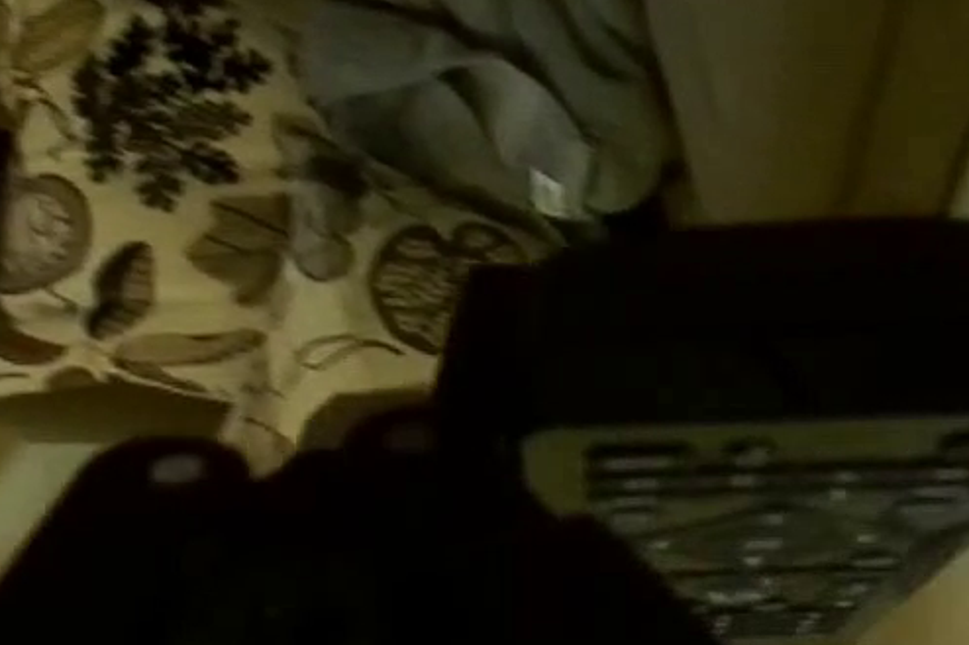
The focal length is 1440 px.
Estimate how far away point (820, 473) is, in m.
0.143
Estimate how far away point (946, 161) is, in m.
0.913
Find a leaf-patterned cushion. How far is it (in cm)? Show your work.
Pixel: (234, 267)
Edges: (192, 394), (271, 32)
Size in the image = sqrt((271 - 192)**2 + (394 - 32)**2) = 371 px
Physical size ~ 30.9 cm
Depth = focal length * physical size / size in the image = 1440 * 30.9 / 371 = 119.9 cm
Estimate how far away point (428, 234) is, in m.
1.011
